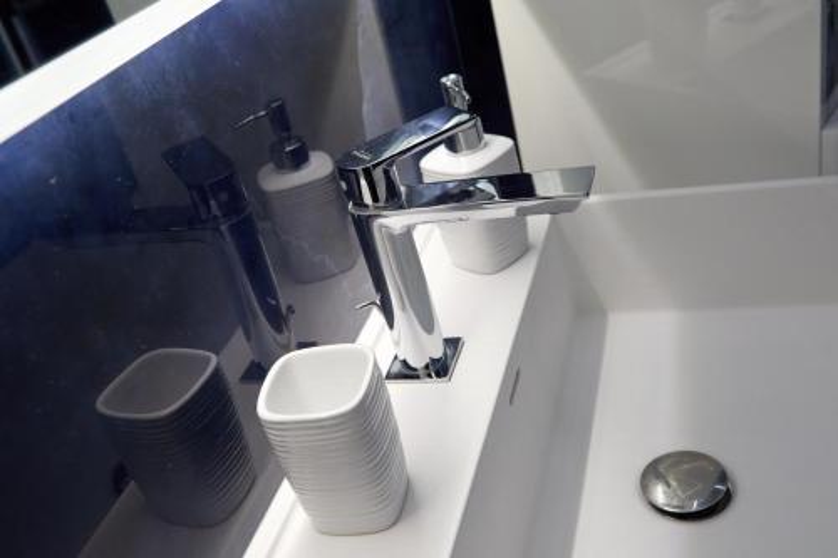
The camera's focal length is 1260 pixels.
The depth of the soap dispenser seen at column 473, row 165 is 91 centimetres.
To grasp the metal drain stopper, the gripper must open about 6 centimetres.
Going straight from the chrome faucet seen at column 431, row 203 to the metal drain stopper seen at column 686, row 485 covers 27 centimetres.
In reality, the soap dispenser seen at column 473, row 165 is 7 centimetres wide.
